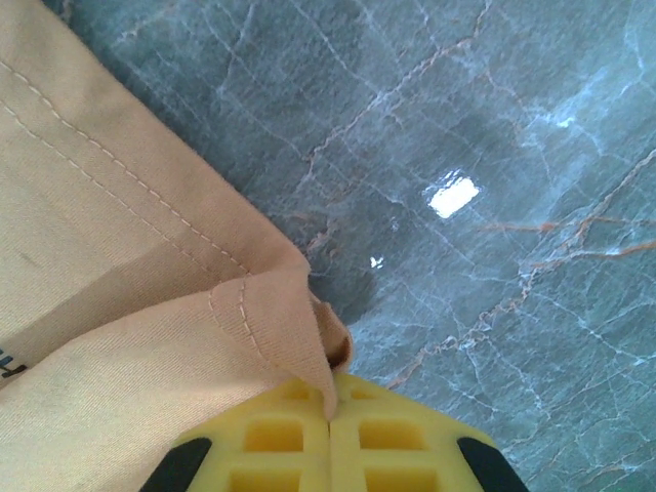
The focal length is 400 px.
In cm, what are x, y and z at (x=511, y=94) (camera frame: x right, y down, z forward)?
(3.9, -3.2, 8.6)

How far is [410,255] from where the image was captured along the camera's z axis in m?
0.10

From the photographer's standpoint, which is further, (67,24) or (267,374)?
(267,374)

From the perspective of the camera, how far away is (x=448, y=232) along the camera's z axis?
98mm

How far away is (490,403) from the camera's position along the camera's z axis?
0.13 m

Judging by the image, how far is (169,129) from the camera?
8.0 centimetres

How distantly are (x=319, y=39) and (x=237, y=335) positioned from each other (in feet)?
0.21

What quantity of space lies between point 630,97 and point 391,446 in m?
0.09

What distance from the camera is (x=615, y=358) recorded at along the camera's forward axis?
12.4 cm

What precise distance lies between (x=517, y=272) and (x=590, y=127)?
0.04 metres

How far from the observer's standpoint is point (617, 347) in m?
0.12

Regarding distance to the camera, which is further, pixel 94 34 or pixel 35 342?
pixel 35 342

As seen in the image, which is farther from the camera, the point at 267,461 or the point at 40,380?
the point at 40,380

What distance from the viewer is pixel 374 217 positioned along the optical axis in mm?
95

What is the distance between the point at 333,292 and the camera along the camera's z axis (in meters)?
0.10

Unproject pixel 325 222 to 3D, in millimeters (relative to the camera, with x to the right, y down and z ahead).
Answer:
(-2, -5, 94)

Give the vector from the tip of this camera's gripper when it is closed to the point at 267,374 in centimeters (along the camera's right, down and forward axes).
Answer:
(-1.6, -0.4, 0.2)

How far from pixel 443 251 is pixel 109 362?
0.09m

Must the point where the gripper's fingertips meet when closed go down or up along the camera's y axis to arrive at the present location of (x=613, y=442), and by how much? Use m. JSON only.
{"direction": "down", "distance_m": 0.036}

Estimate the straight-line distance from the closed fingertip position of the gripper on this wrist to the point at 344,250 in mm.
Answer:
34

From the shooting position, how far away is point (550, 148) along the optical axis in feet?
0.30

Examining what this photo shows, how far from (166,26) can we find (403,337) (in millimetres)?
91

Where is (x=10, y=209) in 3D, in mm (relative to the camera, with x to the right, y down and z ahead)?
(-67, -7, 83)

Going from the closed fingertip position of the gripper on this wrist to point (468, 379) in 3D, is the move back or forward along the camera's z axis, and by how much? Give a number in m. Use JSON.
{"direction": "forward", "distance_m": 0.027}

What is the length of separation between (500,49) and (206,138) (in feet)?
0.21

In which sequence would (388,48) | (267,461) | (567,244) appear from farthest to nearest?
(567,244)
(388,48)
(267,461)

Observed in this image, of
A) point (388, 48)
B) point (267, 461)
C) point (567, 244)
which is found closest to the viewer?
point (267, 461)
